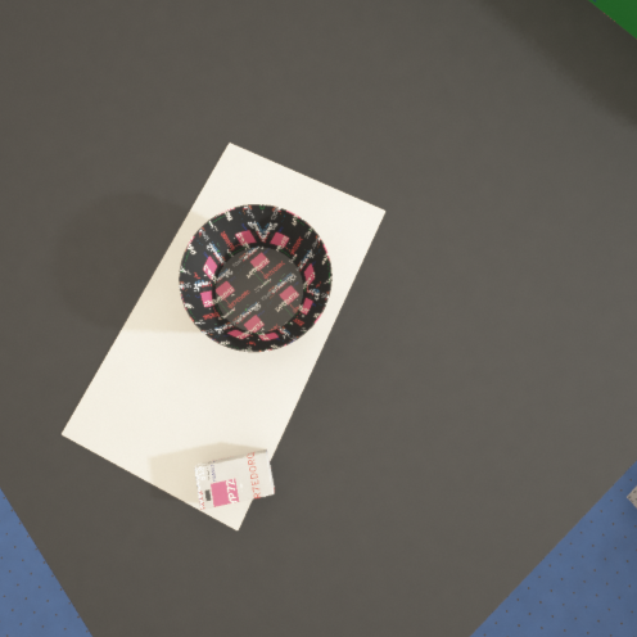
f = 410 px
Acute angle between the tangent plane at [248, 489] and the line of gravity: 90 deg
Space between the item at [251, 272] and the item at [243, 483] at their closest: 102 mm
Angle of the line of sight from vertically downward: 10 deg
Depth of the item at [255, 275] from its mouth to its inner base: 59 mm
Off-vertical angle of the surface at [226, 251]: 26 deg
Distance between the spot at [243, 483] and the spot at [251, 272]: 216 mm
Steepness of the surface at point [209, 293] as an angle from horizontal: 63 deg
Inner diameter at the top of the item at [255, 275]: 147 mm
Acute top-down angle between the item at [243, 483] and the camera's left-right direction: 12 deg
